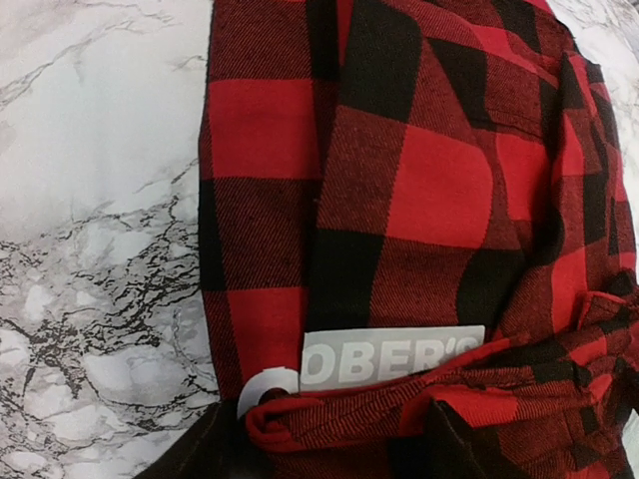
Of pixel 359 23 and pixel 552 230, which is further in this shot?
pixel 552 230

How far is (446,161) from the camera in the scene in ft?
0.327

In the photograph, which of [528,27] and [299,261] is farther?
[528,27]

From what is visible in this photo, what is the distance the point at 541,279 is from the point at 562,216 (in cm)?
3.1

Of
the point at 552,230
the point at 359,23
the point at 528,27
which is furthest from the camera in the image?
the point at 528,27

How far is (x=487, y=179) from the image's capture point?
106mm

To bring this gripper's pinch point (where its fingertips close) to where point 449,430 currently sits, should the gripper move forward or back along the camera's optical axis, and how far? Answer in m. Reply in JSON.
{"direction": "back", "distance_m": 0.021}

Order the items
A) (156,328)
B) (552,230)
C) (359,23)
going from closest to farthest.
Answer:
1. (359,23)
2. (156,328)
3. (552,230)

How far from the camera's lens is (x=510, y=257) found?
0.123 m

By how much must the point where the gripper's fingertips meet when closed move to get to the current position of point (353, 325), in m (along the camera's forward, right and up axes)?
(0.019, 0.009, 0.026)

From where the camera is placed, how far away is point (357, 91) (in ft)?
0.290

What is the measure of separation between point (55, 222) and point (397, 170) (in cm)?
12.5

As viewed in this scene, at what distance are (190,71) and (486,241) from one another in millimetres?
134

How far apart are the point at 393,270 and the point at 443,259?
0.019 meters

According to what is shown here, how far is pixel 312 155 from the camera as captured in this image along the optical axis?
0.112 metres

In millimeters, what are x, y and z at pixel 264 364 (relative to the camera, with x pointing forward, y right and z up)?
(107, -21, -40)

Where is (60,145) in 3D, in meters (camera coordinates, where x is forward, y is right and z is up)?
(0.102, -0.106, 0.040)

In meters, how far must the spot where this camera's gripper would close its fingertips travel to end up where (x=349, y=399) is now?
0.010

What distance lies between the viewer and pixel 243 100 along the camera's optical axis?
108 millimetres

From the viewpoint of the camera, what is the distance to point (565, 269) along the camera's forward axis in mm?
136

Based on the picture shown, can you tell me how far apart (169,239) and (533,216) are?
15.3cm

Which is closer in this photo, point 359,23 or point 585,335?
point 359,23

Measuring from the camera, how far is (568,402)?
91mm

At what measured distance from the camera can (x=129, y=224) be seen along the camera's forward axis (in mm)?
107

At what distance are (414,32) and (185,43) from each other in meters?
0.096

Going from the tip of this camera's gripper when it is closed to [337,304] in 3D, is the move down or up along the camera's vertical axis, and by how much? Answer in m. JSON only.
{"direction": "up", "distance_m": 0.034}

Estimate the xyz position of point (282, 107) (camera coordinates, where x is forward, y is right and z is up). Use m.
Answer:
(0.111, -0.015, 0.049)
